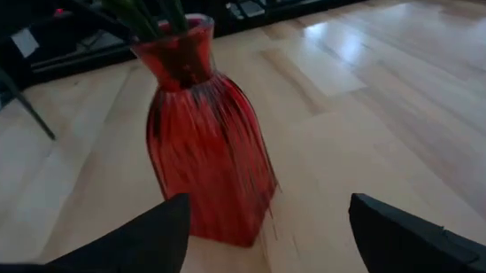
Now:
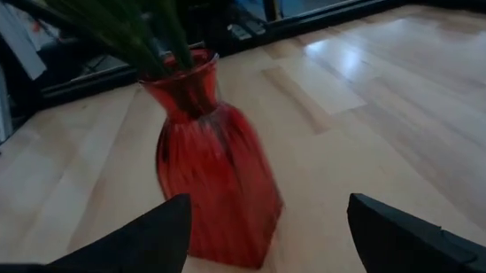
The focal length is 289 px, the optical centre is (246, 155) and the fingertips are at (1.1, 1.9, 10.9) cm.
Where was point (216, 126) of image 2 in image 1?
[210, 97]
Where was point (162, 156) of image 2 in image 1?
[153, 128]
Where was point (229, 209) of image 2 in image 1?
[222, 184]
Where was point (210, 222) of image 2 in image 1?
[201, 199]
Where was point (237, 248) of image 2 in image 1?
[229, 226]
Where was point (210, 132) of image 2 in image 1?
[203, 103]
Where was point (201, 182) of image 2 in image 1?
[194, 158]
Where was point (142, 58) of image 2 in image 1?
[132, 20]
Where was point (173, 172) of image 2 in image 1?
[164, 145]
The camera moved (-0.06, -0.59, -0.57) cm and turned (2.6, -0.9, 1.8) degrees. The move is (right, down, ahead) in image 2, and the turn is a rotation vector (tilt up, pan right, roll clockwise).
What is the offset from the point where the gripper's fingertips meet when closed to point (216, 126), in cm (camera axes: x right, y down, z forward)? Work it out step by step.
In image 1: (210, 97)
Lens distortion: small
Without the rotation = (210, 97) rotated by (-2.6, 0.9, -1.8) degrees = (213, 112)
Parallax in y = 112 - 126 = -14 px
Pixels from centre = 112 - 155 = -43 px
Depth = (focal length * move down - pixels from centre * move ahead) / parallax = (289 * (-0.59) - (-43) * (-0.57)) / (-14) = (-170.51 - 24.51) / (-14) = -195.02 / (-14) = 13.9 cm
Right of the camera = (x - centre x) * depth / focal length = (216 - 246) * 13.9 / 289 = -1.4 cm
Down from the camera = (y - centre y) * depth / focal length = (126 - 155) * 13.9 / 289 = -1.4 cm
Offset = (right, down, depth) - fingertips = (-1.4, -1.4, 13.9) - (1.1, 1.9, 10.9) = (-2.5, -3.3, 3.0) cm
Is that point where the fingertips would close? no
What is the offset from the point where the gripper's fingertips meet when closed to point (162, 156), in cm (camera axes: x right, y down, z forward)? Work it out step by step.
In image 1: (153, 128)
Lens distortion: small
Without the rotation = (153, 128) rotated by (-2.6, 0.9, -1.8) degrees = (158, 144)
Parallax in y = 144 - 156 = -12 px
Pixels from centre = 144 - 155 = -11 px
Depth = (focal length * move down - pixels from centre * move ahead) / parallax = (289 * (-0.59) - (-11) * (-0.57)) / (-12) = (-170.51 - 6.27) / (-12) = -176.78 / (-12) = 14.7 cm
Right of the camera = (x - centre x) * depth / focal length = (162 - 246) * 14.7 / 289 = -4.3 cm
Down from the camera = (y - centre y) * depth / focal length = (156 - 155) * 14.7 / 289 = 0.1 cm
Offset = (right, down, depth) - fingertips = (-4.3, 0.1, 14.7) - (1.1, 1.9, 10.9) = (-5.4, -1.8, 3.8) cm
Is that point where the fingertips would close? no
